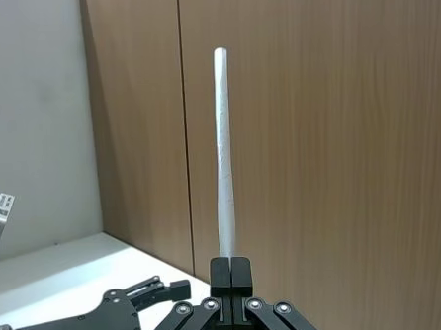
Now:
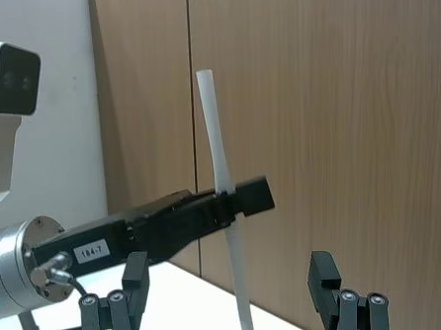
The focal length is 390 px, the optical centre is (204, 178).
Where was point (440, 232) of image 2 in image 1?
[428, 228]
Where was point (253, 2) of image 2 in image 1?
[243, 1]
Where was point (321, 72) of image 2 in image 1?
[311, 70]
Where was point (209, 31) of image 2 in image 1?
[199, 29]
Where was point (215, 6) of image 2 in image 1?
[205, 5]
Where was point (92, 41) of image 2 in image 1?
[84, 40]
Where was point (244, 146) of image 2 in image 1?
[236, 144]
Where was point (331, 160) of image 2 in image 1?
[322, 157]
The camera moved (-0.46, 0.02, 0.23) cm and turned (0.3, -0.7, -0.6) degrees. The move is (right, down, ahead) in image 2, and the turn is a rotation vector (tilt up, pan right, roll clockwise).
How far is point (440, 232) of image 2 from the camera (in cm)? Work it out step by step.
Match in image 1: (428, 228)
Lens distortion: small
Corrected for the turn = (428, 228) rotated by (-0.3, 0.7, 0.6) degrees = (434, 233)
Shift in x = 434 - 440 = -6 px, too small to triangulate
Depth ≈ 39.7 cm
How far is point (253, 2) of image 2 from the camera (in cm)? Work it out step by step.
Match in image 1: (243, 1)
Lens distortion: small
Corrected for the turn = (243, 1) rotated by (-0.3, 0.7, 0.6) degrees = (250, 4)
Shift in x = 250 - 253 = -3 px, too small to triangulate
Depth ≈ 53.7 cm
